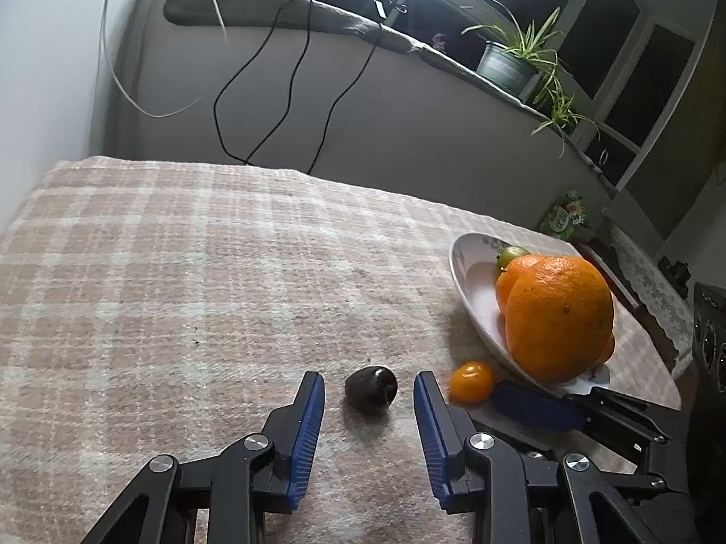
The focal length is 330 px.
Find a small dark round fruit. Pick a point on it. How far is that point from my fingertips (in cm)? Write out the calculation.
Where the fingertips would meet: pixel (369, 382), depth ≈ 13.1 cm
Small dark round fruit: pixel (371, 388), depth ≈ 14.3 cm
Forward = object depth − fingertip depth = 14.3 − 13.1 = 1.2 cm
Right of the fingertips ≈ 0.1 cm
Down from the fingertips ≈ 0.6 cm
Total distance = √(forward² + right² + down²) = √(1.2² + 0.1² + 0.6²) = 1.3 cm
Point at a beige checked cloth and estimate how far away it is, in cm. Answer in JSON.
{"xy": [151, 305], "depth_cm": 13.8}
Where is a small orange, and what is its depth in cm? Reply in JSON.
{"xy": [473, 381], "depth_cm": 17.2}
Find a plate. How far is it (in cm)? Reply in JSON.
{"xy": [473, 253], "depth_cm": 26.6}
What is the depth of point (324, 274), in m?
0.21
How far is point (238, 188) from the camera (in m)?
0.24
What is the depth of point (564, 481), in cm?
5.9
